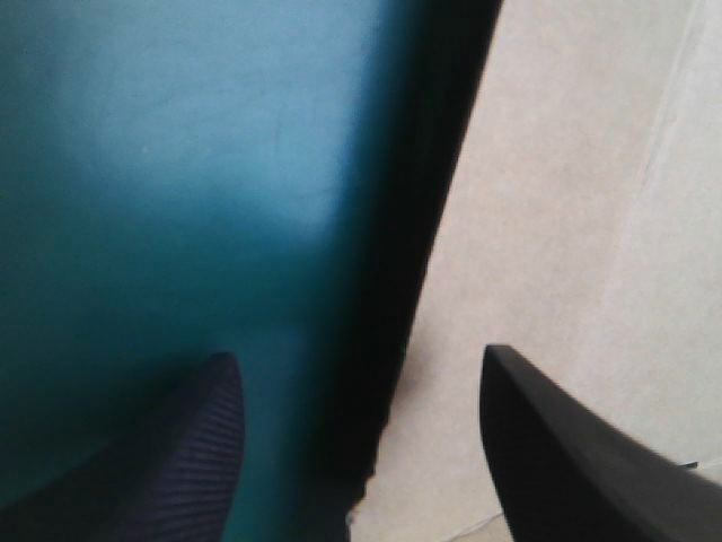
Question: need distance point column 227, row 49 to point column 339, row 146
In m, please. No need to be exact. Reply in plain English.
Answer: Straight-line distance, point column 227, row 49 to point column 339, row 146: 0.03 m.

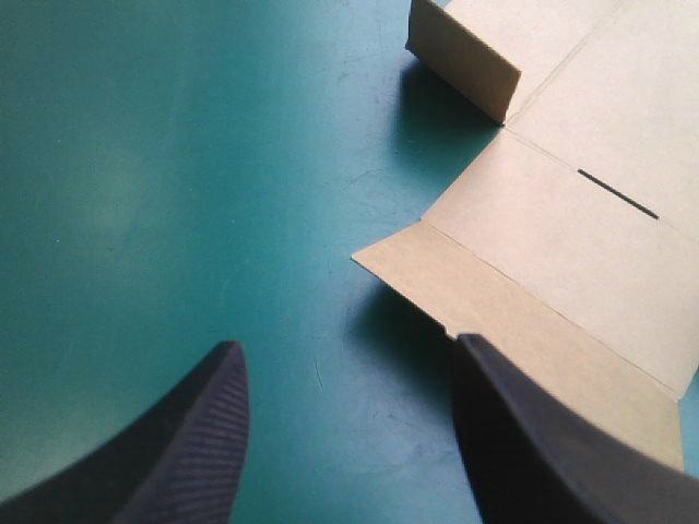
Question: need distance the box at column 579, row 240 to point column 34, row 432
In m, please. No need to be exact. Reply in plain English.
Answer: Straight-line distance, the box at column 579, row 240 to point column 34, row 432: 0.34 m.

